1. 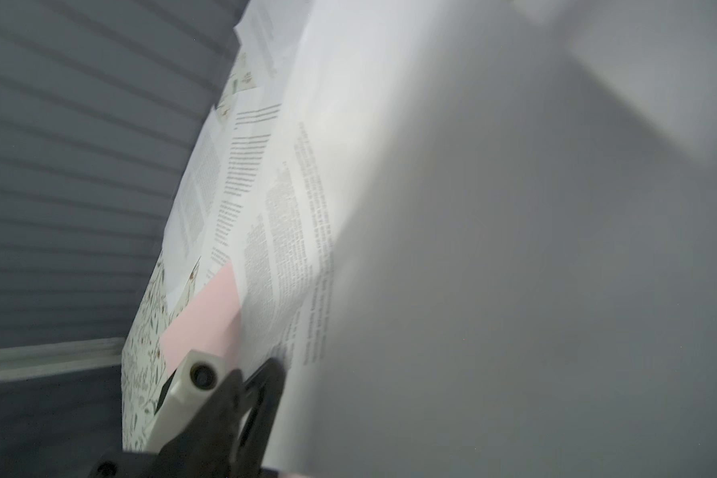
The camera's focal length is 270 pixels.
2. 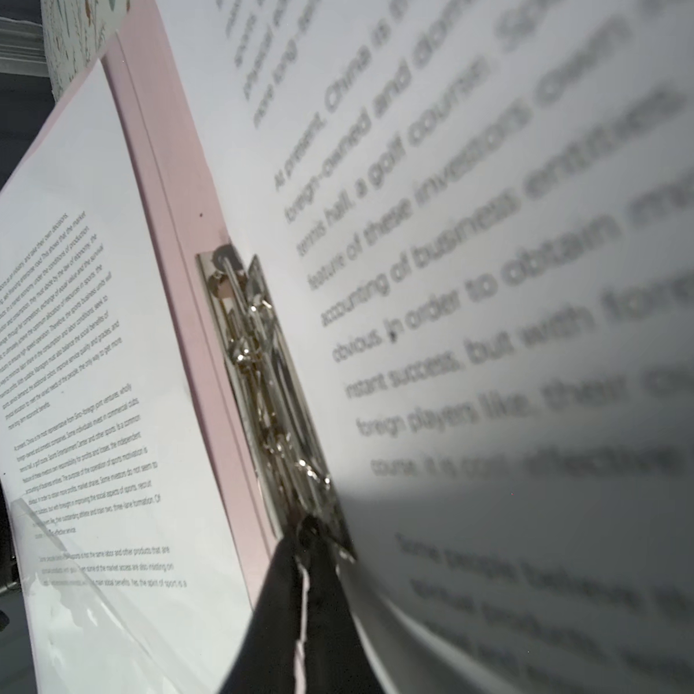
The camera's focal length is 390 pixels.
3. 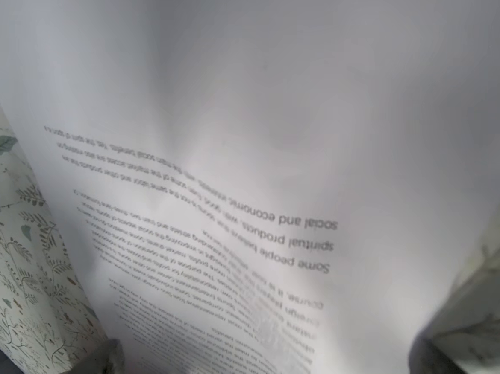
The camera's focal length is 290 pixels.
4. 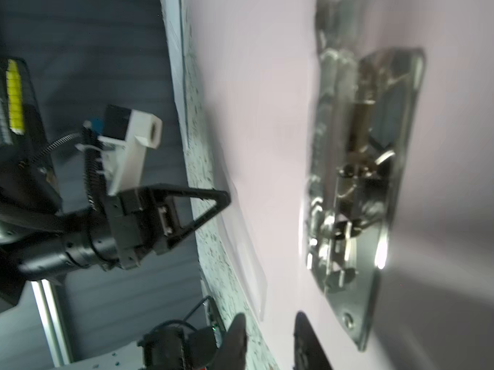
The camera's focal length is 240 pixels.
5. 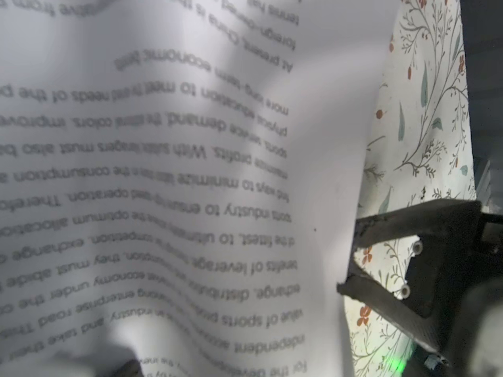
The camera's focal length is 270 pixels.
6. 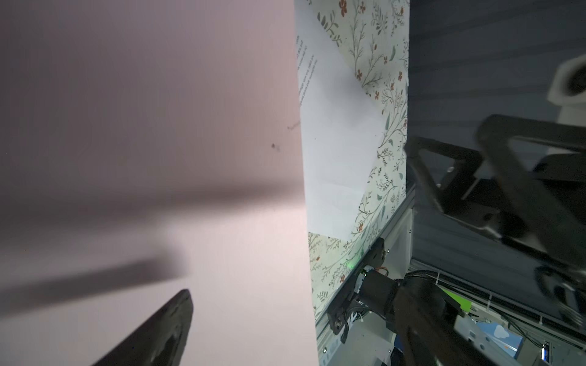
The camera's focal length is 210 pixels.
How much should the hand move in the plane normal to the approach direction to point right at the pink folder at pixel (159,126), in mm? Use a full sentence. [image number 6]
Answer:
For the TCP to aim directly at the pink folder at pixel (159,126), the required in-plane correction is 51 mm to the left and 70 mm up.
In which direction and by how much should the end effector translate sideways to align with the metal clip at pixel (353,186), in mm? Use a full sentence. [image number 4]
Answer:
I need to move sideways to line up with the metal clip at pixel (353,186), and the move is 33 mm to the right.
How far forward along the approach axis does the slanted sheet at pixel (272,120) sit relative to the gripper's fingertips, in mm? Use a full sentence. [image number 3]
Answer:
Ignoring sideways offset, the slanted sheet at pixel (272,120) is ahead of the fingertips along the tool axis by 18 mm.
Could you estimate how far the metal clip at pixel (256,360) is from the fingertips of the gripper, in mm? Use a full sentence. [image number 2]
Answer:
The metal clip at pixel (256,360) sits 48 mm from the gripper's fingertips.
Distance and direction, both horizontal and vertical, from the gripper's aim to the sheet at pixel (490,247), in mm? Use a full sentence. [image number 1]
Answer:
Lining up the fingers on the sheet at pixel (490,247) means moving them 89 mm to the right and 19 mm up.
